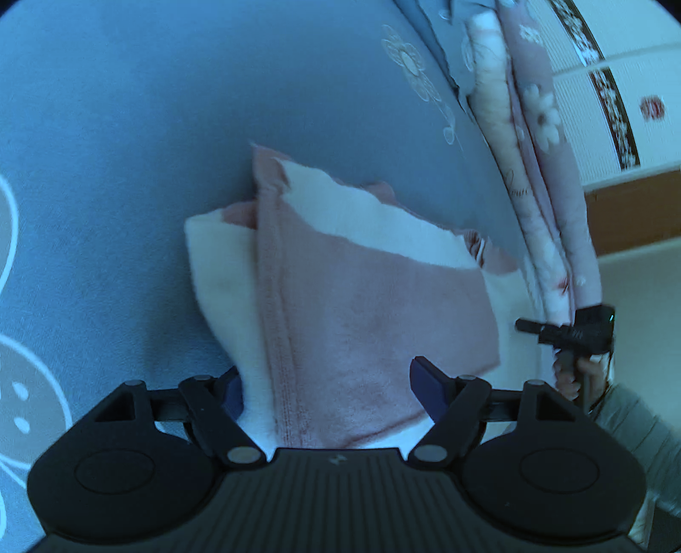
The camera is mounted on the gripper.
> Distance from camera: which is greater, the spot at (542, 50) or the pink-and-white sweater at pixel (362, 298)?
spot at (542, 50)
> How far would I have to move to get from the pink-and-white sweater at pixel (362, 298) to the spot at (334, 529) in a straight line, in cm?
15.7
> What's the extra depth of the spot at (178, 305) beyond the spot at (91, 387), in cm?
3.6
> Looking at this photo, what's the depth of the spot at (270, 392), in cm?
14.3
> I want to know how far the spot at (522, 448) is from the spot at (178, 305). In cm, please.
13.7
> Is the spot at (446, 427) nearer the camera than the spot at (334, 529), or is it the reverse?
spot at (334, 529)
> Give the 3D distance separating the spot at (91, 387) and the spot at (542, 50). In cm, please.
87.6
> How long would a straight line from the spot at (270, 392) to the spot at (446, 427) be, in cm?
9.4
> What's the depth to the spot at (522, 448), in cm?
5.7
